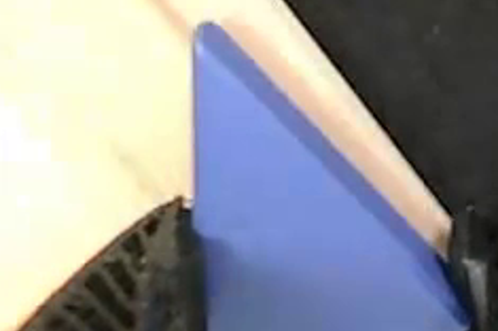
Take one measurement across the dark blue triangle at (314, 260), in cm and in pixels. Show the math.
True span ≈ 3.0 cm
Edges: (207, 262), (436, 258)
Apparent span = √((436 - 207)² + (262 - 258)²) = 229 px
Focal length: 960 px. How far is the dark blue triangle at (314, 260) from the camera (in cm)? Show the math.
Distance from the camera = focal length · true span / apparent span = 960 · 3.0 / 229 = 12.6 cm
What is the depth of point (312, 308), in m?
0.124
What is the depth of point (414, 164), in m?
0.132
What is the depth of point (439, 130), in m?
0.131
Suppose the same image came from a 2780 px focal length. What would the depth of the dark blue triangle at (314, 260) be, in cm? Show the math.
Distance from the camera = focal length · true span / apparent span = 2780 · 3.0 / 229 = 36.4 cm
